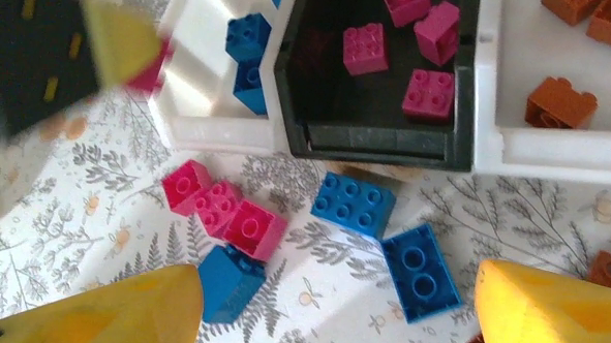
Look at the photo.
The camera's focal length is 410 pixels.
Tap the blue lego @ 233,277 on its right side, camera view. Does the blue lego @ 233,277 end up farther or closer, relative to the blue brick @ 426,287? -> farther
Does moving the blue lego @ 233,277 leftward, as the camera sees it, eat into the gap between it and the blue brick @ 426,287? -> no
